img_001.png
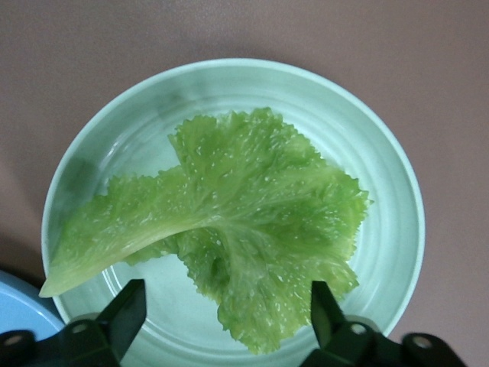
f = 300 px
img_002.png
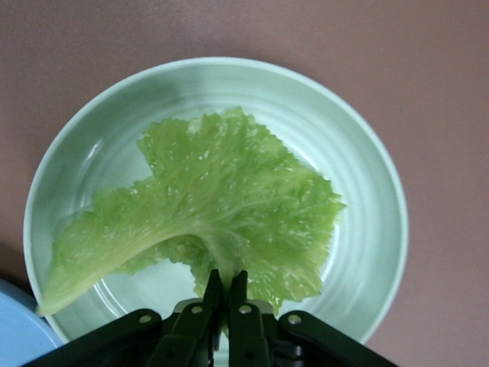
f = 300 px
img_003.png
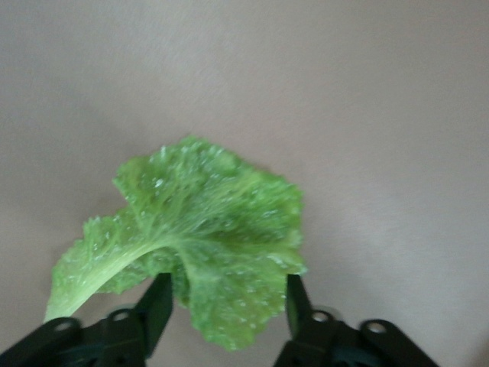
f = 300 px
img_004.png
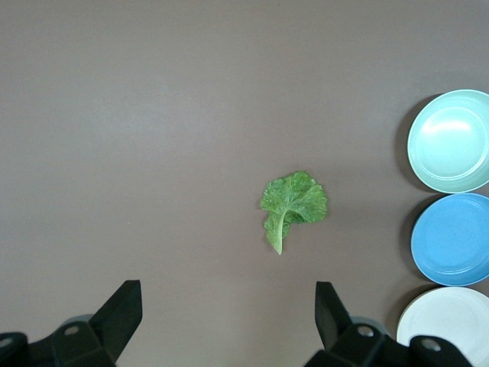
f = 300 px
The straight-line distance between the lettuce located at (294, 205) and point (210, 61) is 13.0 in.
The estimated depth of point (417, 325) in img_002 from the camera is 8.1 in.
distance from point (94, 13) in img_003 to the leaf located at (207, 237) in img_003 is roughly 5.9 in
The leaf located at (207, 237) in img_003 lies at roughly 7.2 in from the camera.
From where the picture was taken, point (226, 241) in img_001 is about 6.3 in away.
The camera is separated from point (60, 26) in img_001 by 5.9 in.
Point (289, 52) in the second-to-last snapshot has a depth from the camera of 7.1 in.
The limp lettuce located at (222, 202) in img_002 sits 5.8 in from the camera.
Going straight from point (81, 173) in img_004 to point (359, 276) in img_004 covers 24.9 in.
